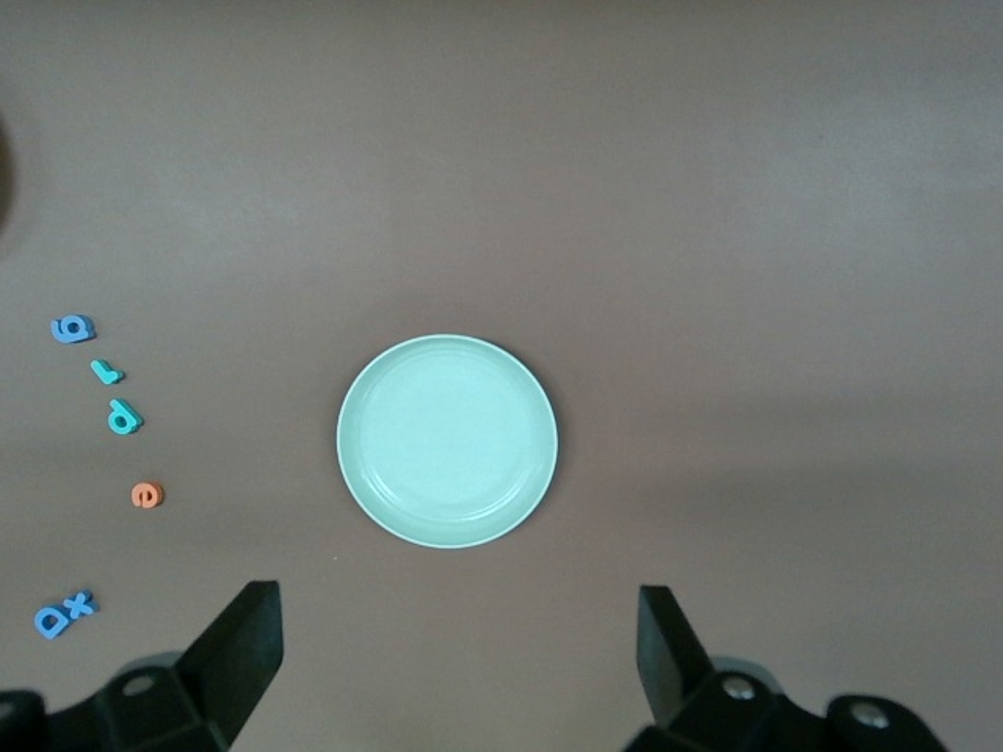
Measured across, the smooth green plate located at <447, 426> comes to 19.8 cm.
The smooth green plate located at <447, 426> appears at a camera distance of 56.2 cm.
